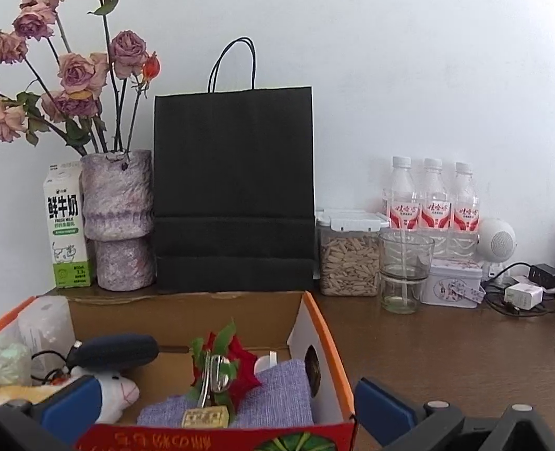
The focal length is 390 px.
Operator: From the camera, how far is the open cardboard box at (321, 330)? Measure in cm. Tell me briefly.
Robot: Depth: 33.3 cm.
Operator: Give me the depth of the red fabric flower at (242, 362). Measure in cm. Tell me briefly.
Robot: 26.4 cm from the camera.
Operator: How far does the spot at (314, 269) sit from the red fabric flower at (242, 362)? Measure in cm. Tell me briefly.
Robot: 37.4 cm
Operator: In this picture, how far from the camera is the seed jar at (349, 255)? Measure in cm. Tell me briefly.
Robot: Approximately 60.7 cm.
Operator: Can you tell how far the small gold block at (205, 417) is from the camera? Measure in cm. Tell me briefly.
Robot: Approximately 23.8 cm.
